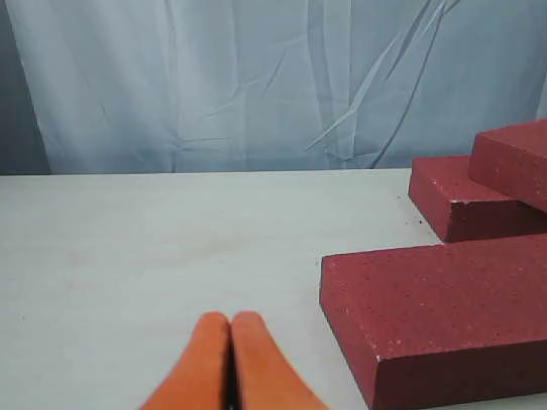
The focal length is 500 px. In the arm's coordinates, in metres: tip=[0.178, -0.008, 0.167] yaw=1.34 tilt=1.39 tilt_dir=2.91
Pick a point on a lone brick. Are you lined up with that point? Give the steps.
Lone brick: pixel (438, 313)
Where the gripper would land if it went straight down: below the picture
Offset right in the picture ~ 0.144 m
Offset up in the picture ~ 0.171 m
Picture right, in the arm's axes = (cos(yaw), sin(yaw)) = (cos(1.34), sin(1.34)) = (0.229, 0.973)
Picture up, in the arm's axes = (-sin(yaw), cos(yaw)) = (-0.973, 0.229)
Move = offset right * picture right + offset up * picture up = 0.144 * (0.229, 0.973) + 0.171 * (-0.973, 0.229) = (-0.133, 0.179) m
Target = tip + move = (0.178, -0.008) + (-0.133, 0.179) = (0.045, 0.171) m
Distance to move = sqrt((-0.133)**2 + 0.179**2) = 0.223 m
Lined up (within 0.02 m)? 0.223 >= 0.02, so no
